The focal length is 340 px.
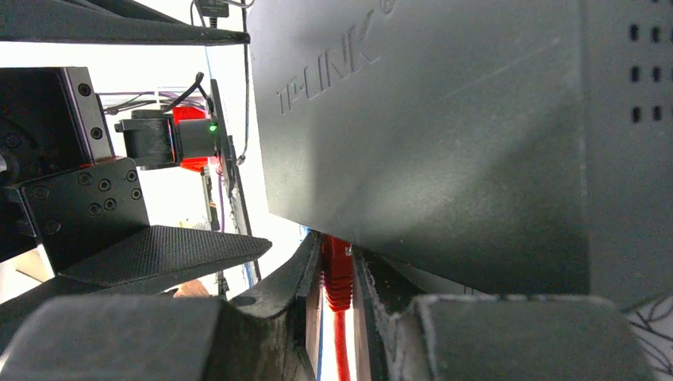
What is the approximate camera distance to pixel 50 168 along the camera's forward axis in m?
0.153

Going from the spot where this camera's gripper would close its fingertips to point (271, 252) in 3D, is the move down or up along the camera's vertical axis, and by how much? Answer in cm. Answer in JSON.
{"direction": "down", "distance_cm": 4.0}

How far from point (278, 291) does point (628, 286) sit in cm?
6.5

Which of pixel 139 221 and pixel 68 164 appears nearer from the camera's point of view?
pixel 68 164

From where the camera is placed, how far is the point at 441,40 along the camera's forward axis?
0.200 feet

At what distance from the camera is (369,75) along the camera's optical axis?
0.273 ft

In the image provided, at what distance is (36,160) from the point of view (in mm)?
148

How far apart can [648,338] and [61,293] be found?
17.2 cm

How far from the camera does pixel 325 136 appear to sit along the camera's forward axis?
10.9cm

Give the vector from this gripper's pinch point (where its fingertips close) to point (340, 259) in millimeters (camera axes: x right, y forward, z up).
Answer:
(1, -19, -6)

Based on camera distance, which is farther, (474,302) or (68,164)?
(68,164)

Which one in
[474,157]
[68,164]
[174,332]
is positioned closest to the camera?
[174,332]

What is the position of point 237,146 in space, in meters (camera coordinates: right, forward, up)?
(-0.136, 0.459, 0.064)

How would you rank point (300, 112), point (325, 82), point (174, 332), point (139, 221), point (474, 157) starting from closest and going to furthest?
point (174, 332) < point (474, 157) < point (325, 82) < point (300, 112) < point (139, 221)

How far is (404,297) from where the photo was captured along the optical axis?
0.076 m

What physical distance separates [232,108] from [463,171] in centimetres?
43.6

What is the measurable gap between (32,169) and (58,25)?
0.076 meters

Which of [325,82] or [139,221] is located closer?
[325,82]

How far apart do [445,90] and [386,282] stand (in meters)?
0.048

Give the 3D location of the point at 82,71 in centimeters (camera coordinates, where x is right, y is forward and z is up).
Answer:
(-11.8, 15.5, 5.6)

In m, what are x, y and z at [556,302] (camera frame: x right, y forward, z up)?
(0.021, 0.033, -0.011)

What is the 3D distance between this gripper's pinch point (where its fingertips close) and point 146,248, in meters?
0.090

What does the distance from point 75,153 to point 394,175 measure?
0.530 ft

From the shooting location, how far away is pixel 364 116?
0.088 metres

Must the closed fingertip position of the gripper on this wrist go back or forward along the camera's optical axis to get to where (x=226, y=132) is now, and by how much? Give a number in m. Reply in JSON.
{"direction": "forward", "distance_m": 0.399}

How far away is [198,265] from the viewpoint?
14.3cm

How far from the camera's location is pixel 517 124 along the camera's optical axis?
5.2 cm
